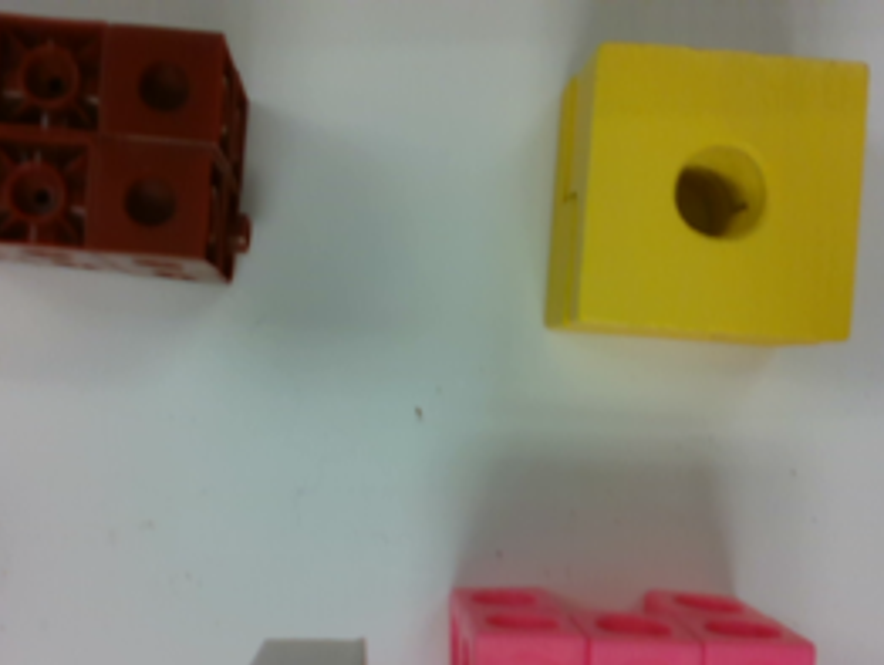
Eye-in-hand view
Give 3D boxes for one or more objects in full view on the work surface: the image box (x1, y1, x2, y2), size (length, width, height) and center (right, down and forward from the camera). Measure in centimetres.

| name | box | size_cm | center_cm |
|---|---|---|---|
| brown plastic block | [84, 138, 240, 280] | [2.2, 2.1, 3.8] | [-4.9, -2.0, 19.1] |
| brown plastic block | [101, 27, 246, 165] | [2.1, 1.8, 3.7] | [-4.7, -4.0, 19.2] |
| yellow cube | [547, 44, 867, 344] | [5.1, 5.0, 3.0] | [4.8, -2.3, 20.3] |

